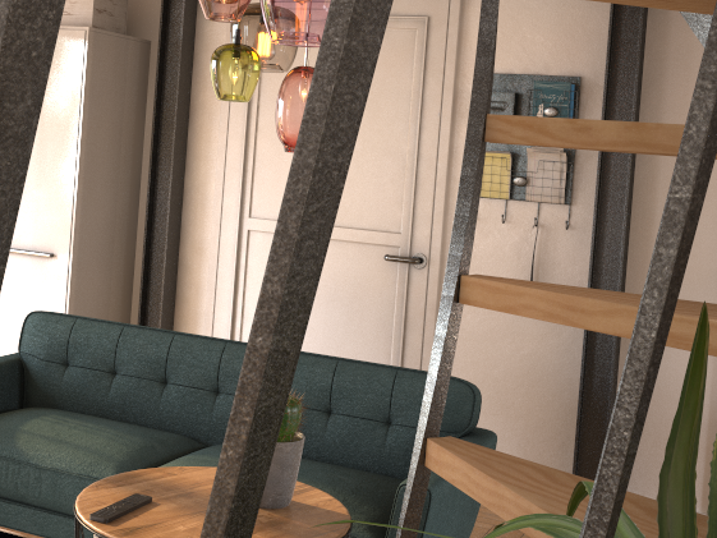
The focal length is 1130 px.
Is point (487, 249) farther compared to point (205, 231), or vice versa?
point (205, 231)

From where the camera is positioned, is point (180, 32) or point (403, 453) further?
point (180, 32)

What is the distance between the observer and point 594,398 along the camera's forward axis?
16.5 ft

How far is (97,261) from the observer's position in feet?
18.3

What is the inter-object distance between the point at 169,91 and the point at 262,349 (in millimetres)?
5214

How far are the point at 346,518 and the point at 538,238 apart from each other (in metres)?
2.57

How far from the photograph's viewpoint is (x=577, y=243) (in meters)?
5.09

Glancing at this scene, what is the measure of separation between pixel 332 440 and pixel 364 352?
1.54m

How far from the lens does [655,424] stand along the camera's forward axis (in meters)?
5.03

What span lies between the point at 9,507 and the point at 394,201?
2356mm

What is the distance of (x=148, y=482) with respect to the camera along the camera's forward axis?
2.96m

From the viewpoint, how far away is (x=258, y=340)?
62cm

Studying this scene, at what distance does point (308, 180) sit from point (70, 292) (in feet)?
16.3

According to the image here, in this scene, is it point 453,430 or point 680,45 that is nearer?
point 453,430

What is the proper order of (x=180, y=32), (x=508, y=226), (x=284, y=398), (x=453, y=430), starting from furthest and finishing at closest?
(x=180, y=32), (x=508, y=226), (x=453, y=430), (x=284, y=398)

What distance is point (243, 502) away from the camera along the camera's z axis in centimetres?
64

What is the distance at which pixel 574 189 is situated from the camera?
16.7 ft

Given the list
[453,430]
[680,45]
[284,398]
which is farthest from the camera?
[680,45]

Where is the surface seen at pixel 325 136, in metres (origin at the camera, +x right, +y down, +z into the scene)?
(-0.02, -0.07, 0.61)

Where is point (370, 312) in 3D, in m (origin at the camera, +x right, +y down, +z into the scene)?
(0.05, 0.20, 5.44)

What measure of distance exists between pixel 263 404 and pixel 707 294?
4.54 m

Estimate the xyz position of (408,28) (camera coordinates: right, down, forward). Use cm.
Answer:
(24, -113, 528)

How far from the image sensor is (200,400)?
413 cm
